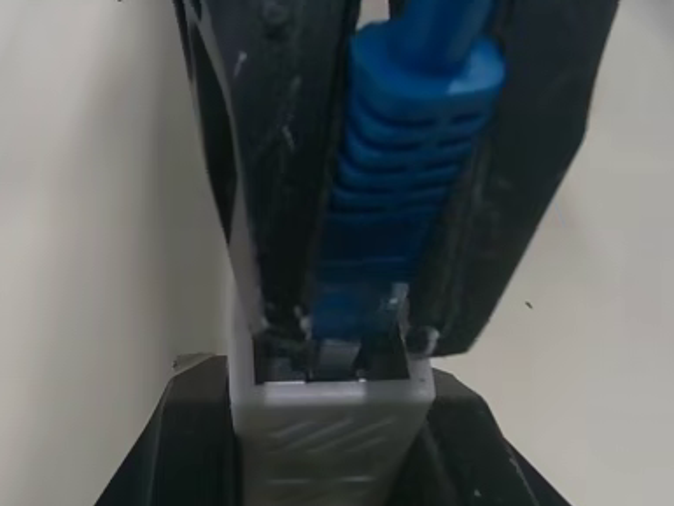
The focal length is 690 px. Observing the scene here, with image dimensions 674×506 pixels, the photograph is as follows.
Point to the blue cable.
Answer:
(398,182)

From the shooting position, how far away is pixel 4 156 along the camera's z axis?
0.144 meters

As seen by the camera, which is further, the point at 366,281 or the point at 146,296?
the point at 146,296

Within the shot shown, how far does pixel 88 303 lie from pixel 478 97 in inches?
3.43

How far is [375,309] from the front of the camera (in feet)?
0.208

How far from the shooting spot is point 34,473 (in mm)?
96

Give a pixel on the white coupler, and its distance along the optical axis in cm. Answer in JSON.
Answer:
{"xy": [331, 429], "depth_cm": 7.1}

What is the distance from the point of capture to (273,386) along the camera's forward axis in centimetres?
6.8

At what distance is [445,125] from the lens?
5.4 centimetres

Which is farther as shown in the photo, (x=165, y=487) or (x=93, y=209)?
(x=93, y=209)

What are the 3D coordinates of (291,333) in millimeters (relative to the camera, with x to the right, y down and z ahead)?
(-4, 7, 63)

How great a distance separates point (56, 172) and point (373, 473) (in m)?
0.098

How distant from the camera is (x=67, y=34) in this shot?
17.5 cm

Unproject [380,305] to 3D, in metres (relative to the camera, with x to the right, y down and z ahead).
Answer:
(0.004, 0.005, 0.063)

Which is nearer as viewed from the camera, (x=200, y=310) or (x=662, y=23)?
(x=200, y=310)

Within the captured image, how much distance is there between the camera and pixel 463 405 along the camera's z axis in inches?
3.04

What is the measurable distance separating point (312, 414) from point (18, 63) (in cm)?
13.9

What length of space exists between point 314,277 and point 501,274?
16mm

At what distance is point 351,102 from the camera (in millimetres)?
53
